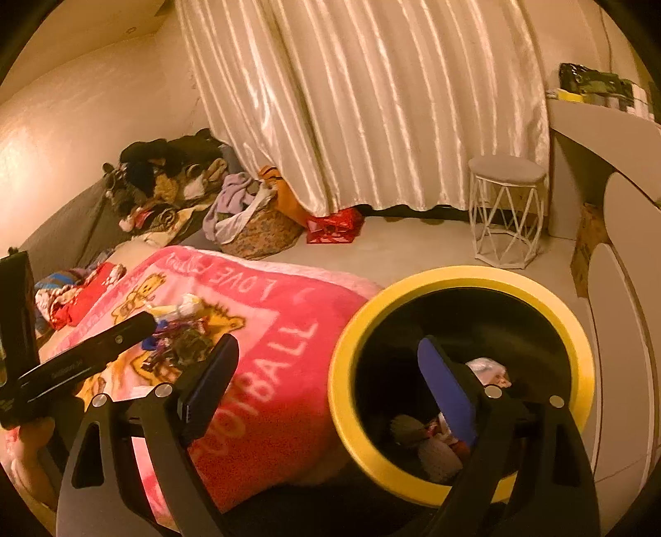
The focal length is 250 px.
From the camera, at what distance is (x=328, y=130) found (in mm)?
1272

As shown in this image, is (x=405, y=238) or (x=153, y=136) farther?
(x=153, y=136)

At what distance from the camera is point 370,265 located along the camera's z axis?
125.9 cm

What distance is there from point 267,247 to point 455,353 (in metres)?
1.39

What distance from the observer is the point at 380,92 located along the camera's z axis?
3.297ft

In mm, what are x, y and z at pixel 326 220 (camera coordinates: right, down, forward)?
(-14, -310, 1533)

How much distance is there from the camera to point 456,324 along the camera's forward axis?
0.30 meters

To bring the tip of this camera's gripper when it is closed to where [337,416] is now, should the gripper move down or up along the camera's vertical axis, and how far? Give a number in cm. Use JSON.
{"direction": "down", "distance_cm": 8.6}

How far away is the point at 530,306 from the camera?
0.23 m

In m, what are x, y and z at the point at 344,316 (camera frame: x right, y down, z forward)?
(0.019, 0.058, 0.324)

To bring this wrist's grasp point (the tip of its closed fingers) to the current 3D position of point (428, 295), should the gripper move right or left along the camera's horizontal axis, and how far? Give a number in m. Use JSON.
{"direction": "right", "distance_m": 0.122}

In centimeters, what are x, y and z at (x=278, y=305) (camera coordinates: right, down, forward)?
(-7.5, 5.0, 36.7)

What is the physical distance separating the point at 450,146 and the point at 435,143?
79 millimetres

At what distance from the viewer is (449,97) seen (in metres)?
0.87

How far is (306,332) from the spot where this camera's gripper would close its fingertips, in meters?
0.19

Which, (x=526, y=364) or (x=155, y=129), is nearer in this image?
(x=526, y=364)

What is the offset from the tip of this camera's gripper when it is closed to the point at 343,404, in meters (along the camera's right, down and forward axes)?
(0.012, 0.079, 0.070)

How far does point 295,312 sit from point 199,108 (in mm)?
2280

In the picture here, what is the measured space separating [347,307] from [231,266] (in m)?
0.28

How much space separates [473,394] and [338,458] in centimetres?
22.1

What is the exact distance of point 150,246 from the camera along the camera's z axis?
42.82 inches

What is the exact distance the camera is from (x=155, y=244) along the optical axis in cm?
137.5

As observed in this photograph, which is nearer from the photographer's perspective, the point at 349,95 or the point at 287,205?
the point at 349,95

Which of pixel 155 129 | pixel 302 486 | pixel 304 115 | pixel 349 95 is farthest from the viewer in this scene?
pixel 155 129

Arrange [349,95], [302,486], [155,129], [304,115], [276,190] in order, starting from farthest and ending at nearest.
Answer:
1. [155,129]
2. [276,190]
3. [304,115]
4. [349,95]
5. [302,486]

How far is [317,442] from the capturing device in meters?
0.21

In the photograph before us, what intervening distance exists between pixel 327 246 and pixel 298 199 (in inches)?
13.45
